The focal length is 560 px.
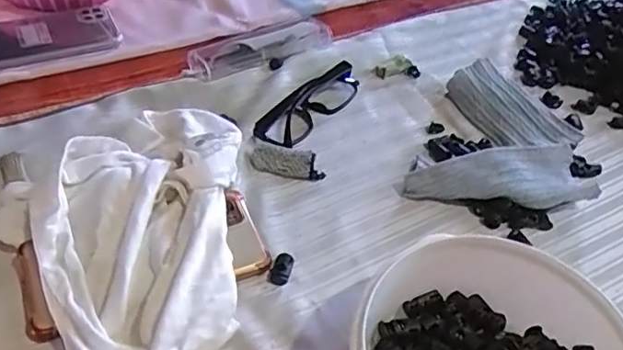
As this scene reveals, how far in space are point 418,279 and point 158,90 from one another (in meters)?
0.34

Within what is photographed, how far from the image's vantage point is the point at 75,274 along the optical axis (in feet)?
1.25

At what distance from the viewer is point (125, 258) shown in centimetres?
37.7

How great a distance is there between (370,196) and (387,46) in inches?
9.51

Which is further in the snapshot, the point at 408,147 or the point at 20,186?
the point at 408,147

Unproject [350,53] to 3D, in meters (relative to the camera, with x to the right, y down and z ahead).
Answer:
(0.042, -0.133, 0.615)

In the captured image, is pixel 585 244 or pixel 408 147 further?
pixel 408 147

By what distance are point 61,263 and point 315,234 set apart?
187mm

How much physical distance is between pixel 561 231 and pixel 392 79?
0.794ft

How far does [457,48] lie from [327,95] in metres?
0.20

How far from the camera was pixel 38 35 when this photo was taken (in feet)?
2.37

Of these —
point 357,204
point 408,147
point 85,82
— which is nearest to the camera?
point 357,204

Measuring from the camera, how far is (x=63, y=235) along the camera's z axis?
0.40 m

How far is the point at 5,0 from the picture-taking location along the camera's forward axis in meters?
0.68

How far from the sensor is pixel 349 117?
0.56m

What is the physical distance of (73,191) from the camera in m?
0.43

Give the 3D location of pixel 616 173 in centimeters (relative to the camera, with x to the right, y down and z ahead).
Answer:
(28.5, -0.2, 52.2)

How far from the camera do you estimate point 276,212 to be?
1.536 feet

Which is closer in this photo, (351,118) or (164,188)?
(164,188)

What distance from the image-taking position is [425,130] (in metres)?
0.55

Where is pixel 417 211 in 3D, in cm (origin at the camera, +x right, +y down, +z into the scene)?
(9.1, 3.1, 47.9)

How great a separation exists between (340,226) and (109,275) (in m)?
0.18

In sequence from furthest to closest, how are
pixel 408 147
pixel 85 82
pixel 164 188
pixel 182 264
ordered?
pixel 85 82, pixel 408 147, pixel 164 188, pixel 182 264
